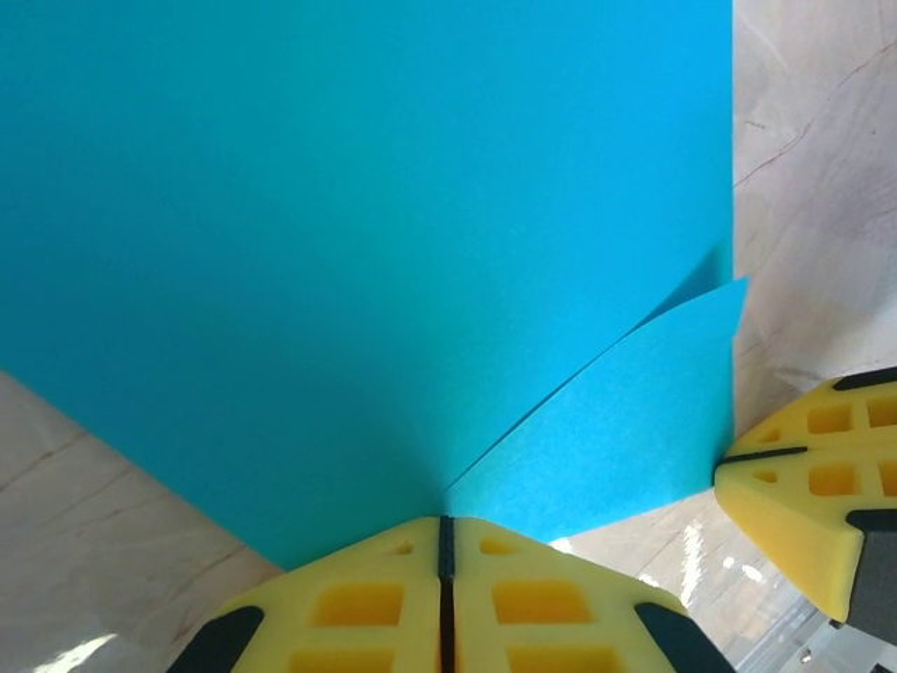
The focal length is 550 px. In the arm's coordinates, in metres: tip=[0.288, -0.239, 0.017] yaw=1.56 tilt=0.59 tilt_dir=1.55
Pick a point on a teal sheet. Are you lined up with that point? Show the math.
Teal sheet: pixel (318, 237)
Where the gripper would land: (438, 538)
Gap right in the picture ≈ -0.016 m
Gap up in the picture ≈ 0.056 m
Picture right, in the arm's axes = (cos(yaw), sin(yaw)) = (cos(1.56), sin(1.56)) = (0.011, 1.000)
Picture up, in the arm's axes = (-sin(yaw), cos(yaw)) = (-1.000, 0.011)
Move = gap right × picture right + gap up × picture up = -0.016 × (0.011, 1.000) + 0.056 × (-1.000, 0.011) = (-0.056, -0.015) m
New position = tip + move = (0.288, -0.239) + (-0.056, -0.015) = (0.232, -0.254) m
Length of the move = √((-0.056)² + (-0.015)²) = 0.058 m
Lined up (within 0.02 m)? 0.058 ≥ 0.02, so no
